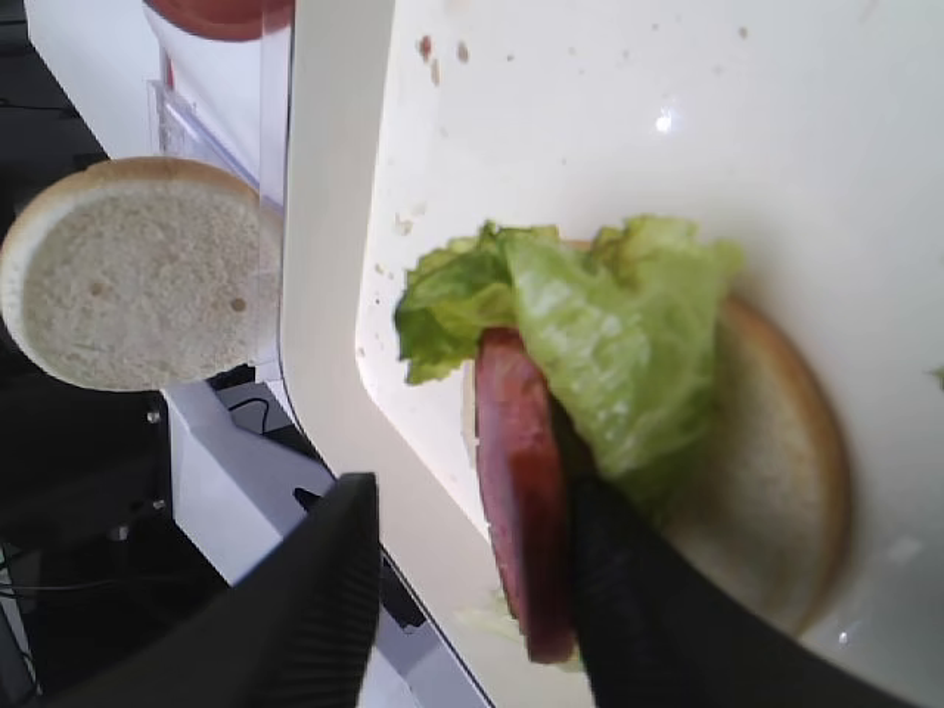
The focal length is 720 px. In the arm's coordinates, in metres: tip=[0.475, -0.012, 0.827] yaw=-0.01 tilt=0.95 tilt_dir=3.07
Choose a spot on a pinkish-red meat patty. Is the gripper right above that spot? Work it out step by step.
Pinkish-red meat patty: at (519, 503)
Going straight down, the gripper lands at: (672, 449)
Offset right in the picture ≈ 0.007 m (measured in the arm's xy plane; from this camera angle, the point appears left of the landing spot)
Offset up in the picture ≈ 0.008 m (measured in the arm's xy plane; from this camera angle, the point appears below the landing spot)
Picture right, in the arm's axes = (cos(yaw), sin(yaw)) = (cos(-0.01), sin(-0.01)) = (1.000, -0.010)
Picture up, in the arm's axes = (-sin(yaw), cos(yaw)) = (0.010, 1.000)
Move = offset right × picture right + offset up × picture up = 0.007 × (1.000, -0.010) + 0.008 × (0.010, 1.000) = (0.007, 0.008) m
New position = tip + move = (0.475, -0.012) + (0.007, 0.008) = (0.482, -0.004) m
Length of the move = √(0.007² + 0.008²) = 0.011 m
Lined up (within 0.02 m)? 0.011 < 0.02, so yes
